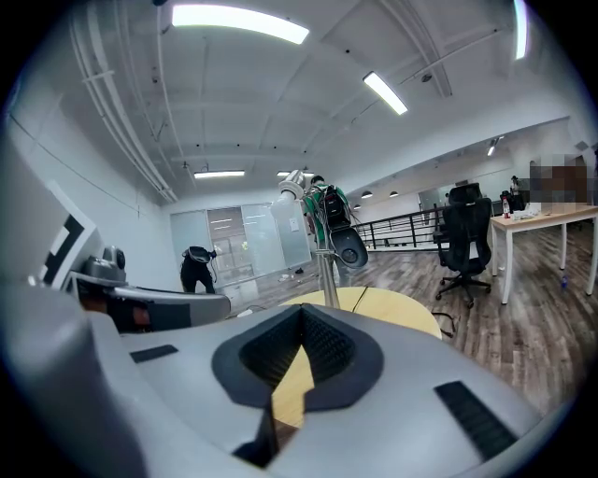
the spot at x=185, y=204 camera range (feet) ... 11.7
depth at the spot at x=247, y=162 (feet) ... 13.4
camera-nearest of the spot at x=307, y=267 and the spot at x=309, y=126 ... spot at x=309, y=126
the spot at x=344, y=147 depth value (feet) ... 13.6
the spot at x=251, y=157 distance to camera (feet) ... 12.1
